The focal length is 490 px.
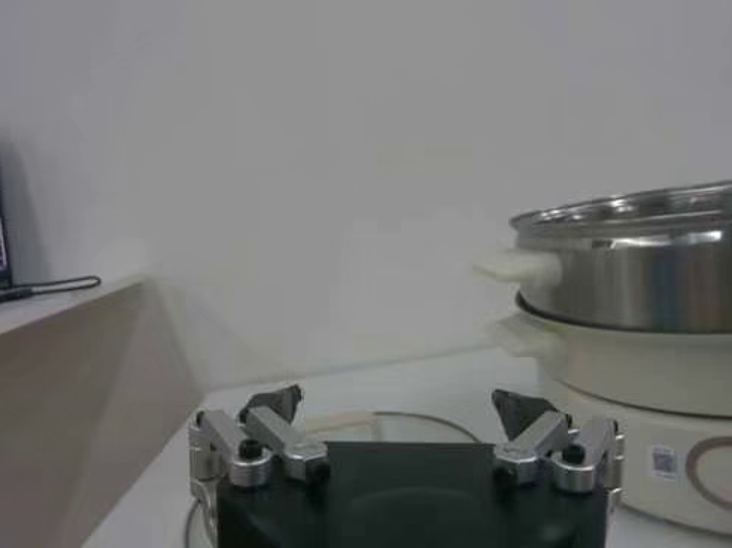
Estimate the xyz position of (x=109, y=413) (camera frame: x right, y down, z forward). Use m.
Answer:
(-0.422, 0.229, 0.813)

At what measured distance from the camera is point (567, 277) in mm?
355

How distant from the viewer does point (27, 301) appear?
1.898 ft

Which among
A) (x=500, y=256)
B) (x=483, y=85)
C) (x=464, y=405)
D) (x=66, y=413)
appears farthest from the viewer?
(x=66, y=413)

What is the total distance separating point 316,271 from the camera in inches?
29.91

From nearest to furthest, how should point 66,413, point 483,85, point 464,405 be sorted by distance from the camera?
point 464,405 → point 483,85 → point 66,413

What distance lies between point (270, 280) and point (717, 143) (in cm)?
69.0

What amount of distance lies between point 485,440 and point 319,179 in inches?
17.19

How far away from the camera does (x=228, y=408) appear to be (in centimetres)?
70.3

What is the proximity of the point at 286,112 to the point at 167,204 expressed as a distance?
23.0 centimetres

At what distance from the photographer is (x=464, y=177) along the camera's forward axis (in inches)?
28.59

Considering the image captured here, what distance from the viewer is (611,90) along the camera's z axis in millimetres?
692

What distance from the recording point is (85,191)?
759 millimetres

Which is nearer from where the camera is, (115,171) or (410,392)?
(410,392)

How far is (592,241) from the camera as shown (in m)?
0.34

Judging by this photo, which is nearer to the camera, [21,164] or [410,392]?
[410,392]

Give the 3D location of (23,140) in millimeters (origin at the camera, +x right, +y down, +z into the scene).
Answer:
(-519, -202, 751)

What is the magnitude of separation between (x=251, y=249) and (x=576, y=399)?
527mm

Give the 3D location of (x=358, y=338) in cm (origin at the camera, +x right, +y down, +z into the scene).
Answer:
(-1.1, 10.2, 77.2)

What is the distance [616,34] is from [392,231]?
0.42 m

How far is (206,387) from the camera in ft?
2.62

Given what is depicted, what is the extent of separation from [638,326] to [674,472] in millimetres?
101
